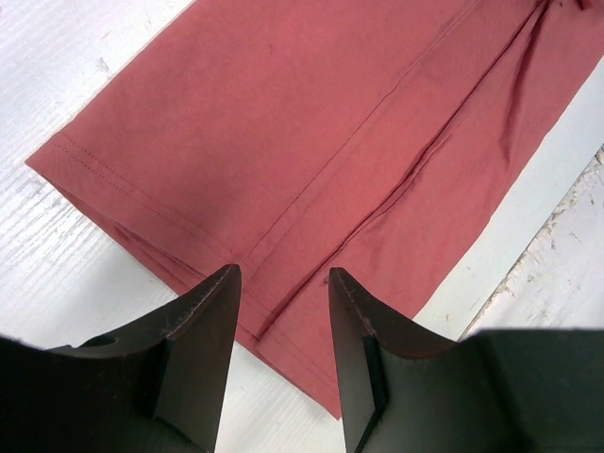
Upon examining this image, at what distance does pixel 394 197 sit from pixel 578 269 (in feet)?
0.814

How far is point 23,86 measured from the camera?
19.4cm

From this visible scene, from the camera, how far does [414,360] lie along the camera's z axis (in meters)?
0.045

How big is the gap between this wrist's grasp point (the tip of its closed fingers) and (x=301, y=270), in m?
0.119

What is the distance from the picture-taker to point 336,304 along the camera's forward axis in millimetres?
133

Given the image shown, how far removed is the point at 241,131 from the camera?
23.7 centimetres

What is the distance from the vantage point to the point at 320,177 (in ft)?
0.859

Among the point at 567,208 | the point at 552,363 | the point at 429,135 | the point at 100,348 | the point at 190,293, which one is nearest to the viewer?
the point at 552,363

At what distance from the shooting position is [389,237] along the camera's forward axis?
286 mm

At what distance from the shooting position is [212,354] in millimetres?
109

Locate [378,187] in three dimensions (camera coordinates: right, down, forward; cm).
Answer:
(6.2, -3.4, 28.0)

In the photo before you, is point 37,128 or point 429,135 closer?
point 37,128

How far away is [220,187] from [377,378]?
19.0 centimetres

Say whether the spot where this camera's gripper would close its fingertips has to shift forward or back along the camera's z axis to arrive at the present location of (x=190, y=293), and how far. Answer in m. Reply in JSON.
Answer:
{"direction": "back", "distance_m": 0.039}

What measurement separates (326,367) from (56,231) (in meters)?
0.206

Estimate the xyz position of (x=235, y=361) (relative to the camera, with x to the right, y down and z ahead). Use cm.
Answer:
(-4.4, 9.2, 26.0)

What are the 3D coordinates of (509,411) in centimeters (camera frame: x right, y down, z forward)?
(1.8, 1.5, 3.2)

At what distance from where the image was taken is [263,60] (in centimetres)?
23.5

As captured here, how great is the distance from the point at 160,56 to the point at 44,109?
70mm

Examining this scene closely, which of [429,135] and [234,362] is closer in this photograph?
[234,362]

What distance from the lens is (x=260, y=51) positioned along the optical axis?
234 millimetres

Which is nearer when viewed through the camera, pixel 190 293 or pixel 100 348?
pixel 100 348

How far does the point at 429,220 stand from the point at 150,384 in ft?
0.888

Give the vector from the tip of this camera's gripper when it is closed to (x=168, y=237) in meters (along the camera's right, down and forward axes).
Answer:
(-0.075, -0.014, 0.080)

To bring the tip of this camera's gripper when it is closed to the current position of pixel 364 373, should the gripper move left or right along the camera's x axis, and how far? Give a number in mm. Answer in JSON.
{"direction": "right", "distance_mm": 20}

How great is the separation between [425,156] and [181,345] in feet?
0.843

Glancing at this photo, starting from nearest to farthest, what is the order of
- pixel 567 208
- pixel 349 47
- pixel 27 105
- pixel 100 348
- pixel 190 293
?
pixel 100 348 < pixel 190 293 < pixel 27 105 < pixel 349 47 < pixel 567 208
